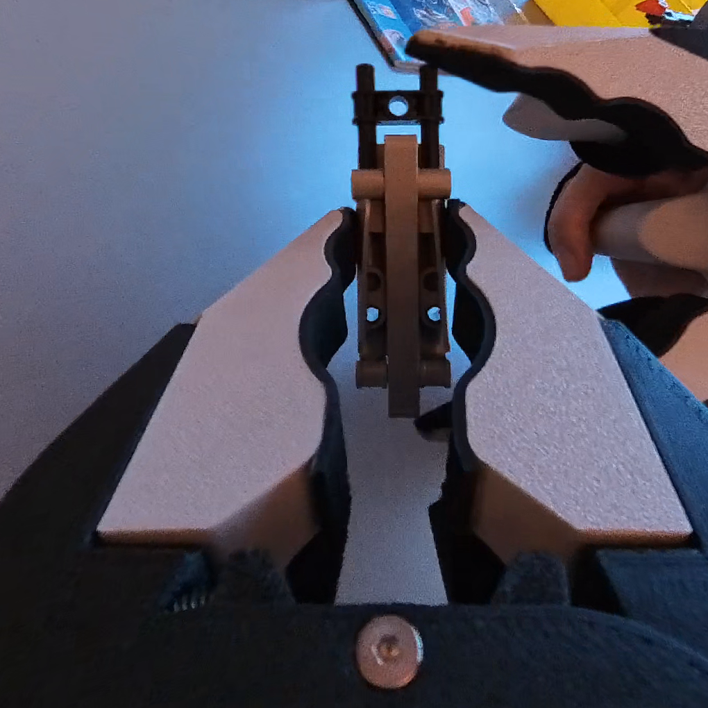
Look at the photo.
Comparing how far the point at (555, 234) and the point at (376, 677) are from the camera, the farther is the point at (555, 234).
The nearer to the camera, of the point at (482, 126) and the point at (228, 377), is the point at (228, 377).
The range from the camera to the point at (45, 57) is 0.217 m.
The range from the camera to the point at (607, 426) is 0.075 m.
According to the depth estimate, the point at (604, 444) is 0.074 m from the camera.
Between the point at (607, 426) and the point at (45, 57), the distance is 0.247 m.
